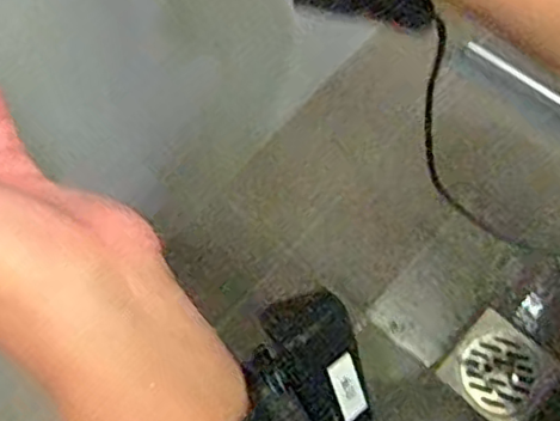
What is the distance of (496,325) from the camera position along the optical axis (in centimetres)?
80.8

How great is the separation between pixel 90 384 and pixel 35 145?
1.762 ft

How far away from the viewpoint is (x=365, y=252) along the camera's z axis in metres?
0.826

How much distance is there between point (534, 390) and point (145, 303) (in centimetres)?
64.4

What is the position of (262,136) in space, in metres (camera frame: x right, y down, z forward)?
(-0.020, -0.083, 0.832)

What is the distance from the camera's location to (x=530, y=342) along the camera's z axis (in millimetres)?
799

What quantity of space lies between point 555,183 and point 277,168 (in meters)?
0.307

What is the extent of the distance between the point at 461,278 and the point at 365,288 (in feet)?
0.352

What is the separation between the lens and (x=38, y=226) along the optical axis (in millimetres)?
230

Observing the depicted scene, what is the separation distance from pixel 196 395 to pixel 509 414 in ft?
2.024

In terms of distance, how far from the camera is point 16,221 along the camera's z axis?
22.7 centimetres

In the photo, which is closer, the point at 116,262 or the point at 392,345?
the point at 116,262

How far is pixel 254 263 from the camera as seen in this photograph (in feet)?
2.652

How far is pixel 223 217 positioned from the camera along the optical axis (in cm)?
80.8

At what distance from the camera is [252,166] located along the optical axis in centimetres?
82.7

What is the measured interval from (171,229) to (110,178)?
0.083 metres

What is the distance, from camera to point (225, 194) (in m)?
0.815

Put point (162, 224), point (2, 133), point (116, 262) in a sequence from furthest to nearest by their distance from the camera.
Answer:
point (162, 224) > point (2, 133) > point (116, 262)

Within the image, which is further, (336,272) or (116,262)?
(336,272)

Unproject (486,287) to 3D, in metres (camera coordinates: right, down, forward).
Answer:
(0.228, 0.085, 0.821)

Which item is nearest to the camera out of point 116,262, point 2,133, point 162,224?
point 116,262

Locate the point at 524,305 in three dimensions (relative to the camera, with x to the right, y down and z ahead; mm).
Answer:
(267, 103, 813)

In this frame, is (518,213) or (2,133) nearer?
(2,133)
